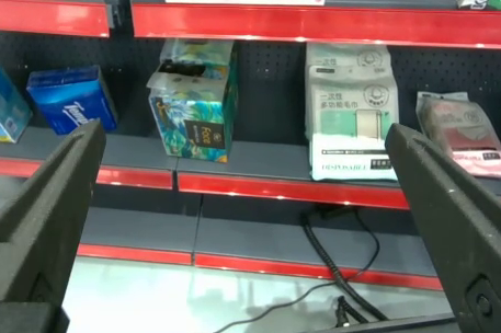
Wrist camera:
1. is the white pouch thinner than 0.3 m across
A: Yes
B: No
A: Yes
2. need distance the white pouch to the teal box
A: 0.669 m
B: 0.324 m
B: 0.324 m
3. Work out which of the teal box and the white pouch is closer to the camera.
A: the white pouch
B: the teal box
B: the teal box
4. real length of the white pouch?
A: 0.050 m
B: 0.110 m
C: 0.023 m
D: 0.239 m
D: 0.239 m
